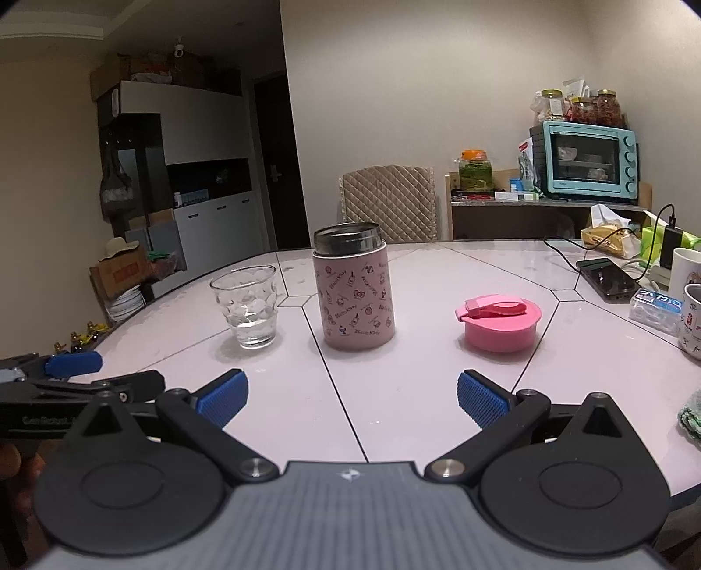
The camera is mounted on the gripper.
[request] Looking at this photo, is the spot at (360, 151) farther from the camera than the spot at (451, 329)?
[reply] yep
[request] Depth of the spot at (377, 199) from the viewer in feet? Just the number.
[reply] 4.5
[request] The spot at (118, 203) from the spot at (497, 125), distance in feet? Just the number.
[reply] 7.9
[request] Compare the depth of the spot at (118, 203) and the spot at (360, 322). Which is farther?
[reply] spot at (118, 203)
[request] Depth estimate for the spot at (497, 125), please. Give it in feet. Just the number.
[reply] 4.1
